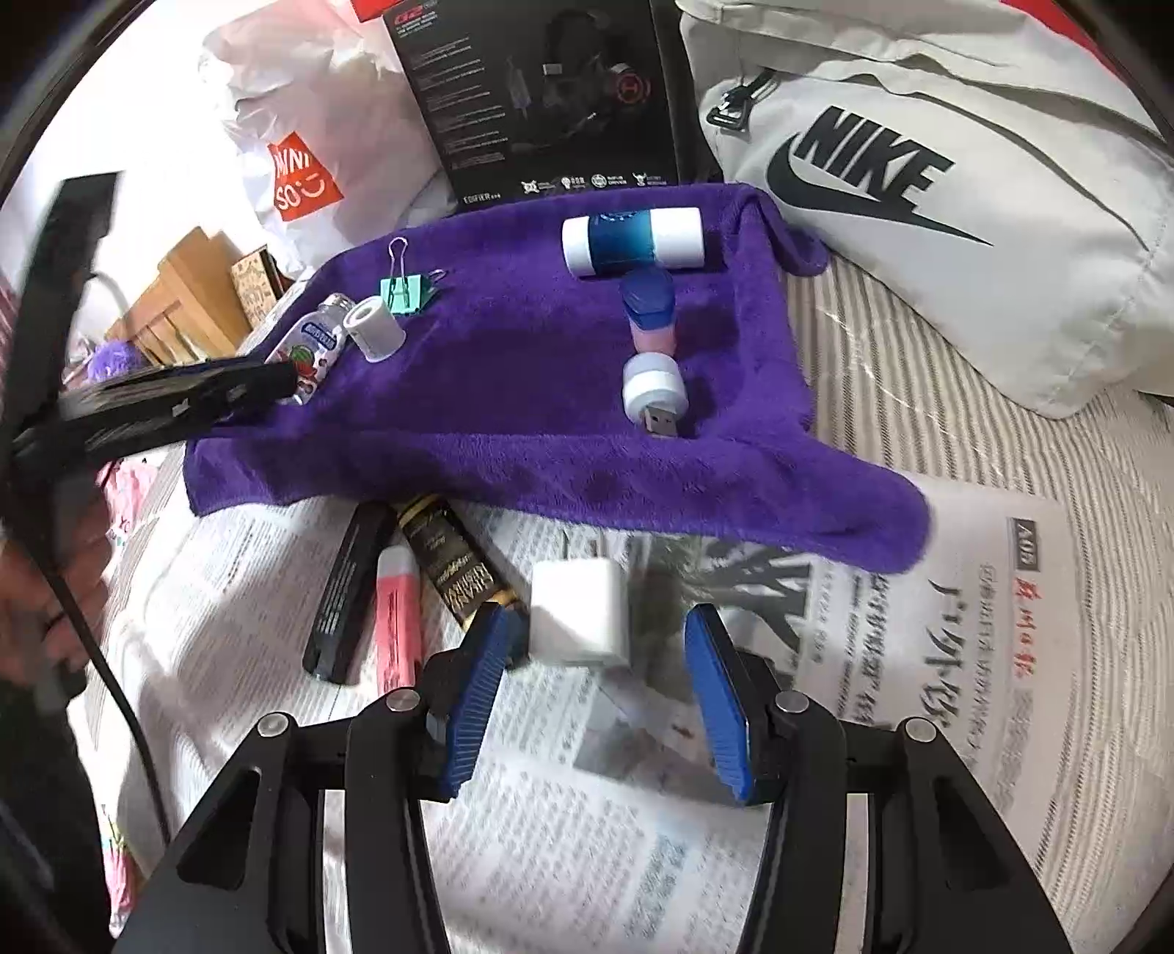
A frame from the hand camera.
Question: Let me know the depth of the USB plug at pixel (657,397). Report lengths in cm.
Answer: 15.4 cm.

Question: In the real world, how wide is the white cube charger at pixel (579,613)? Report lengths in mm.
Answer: 26 mm.

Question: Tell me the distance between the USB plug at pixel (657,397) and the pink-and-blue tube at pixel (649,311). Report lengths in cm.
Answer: 3.7 cm.

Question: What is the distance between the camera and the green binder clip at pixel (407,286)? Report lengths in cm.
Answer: 25.0 cm.

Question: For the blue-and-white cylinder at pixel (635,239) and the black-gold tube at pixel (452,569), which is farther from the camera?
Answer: The blue-and-white cylinder.

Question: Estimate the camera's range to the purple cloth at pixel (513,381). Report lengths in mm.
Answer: 200 mm.

